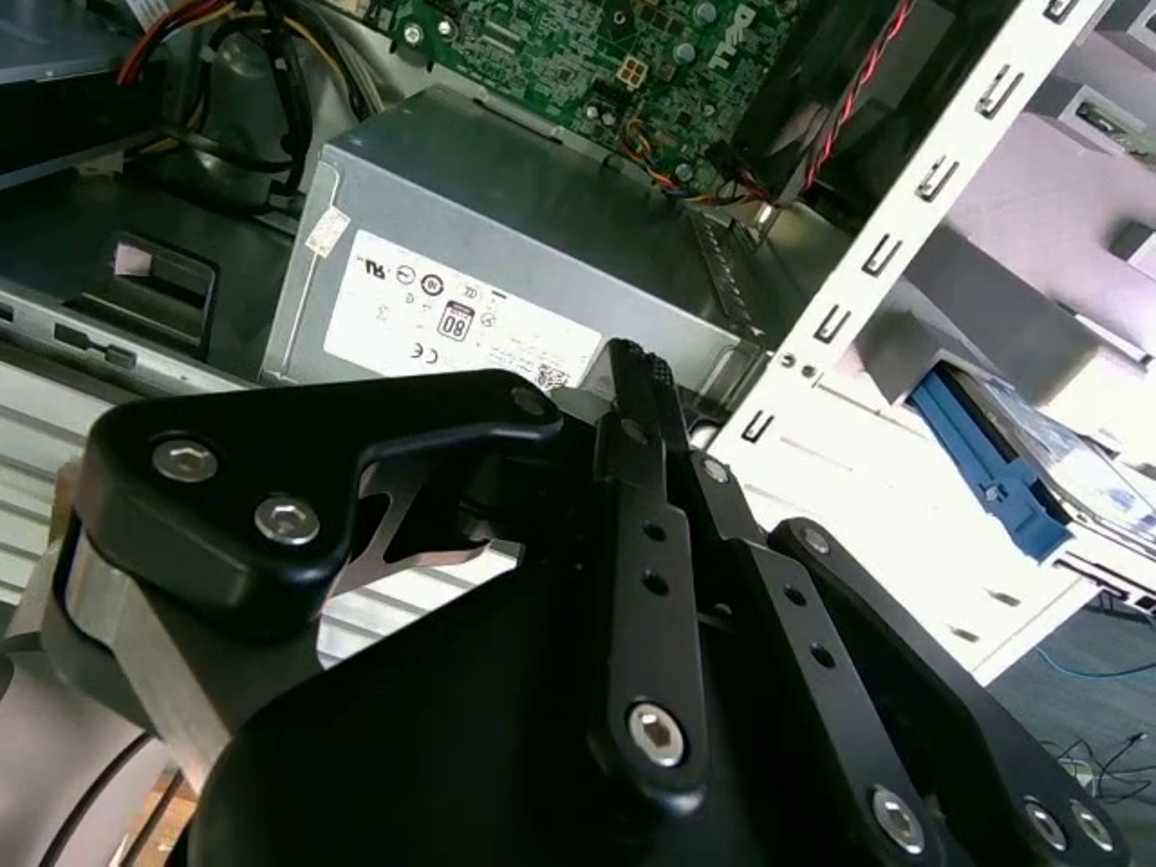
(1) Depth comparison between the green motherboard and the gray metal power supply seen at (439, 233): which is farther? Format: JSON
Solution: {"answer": "green motherboard"}
